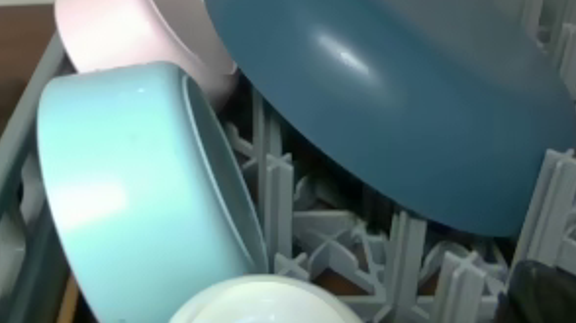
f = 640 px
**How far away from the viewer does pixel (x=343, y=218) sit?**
Close to 13.4 in.

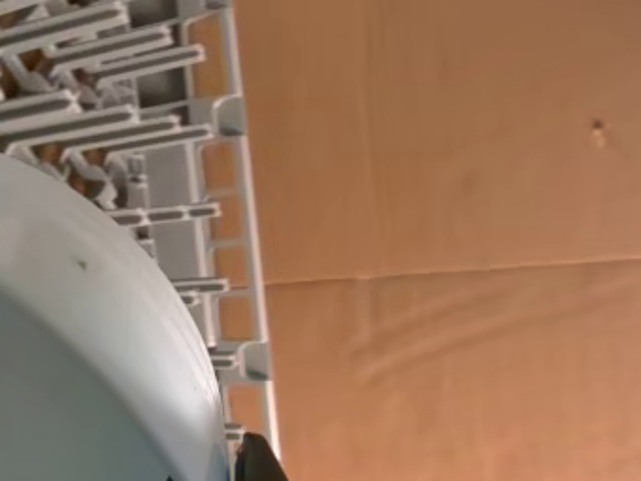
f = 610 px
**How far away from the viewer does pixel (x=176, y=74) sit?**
Close to 18.5 in.

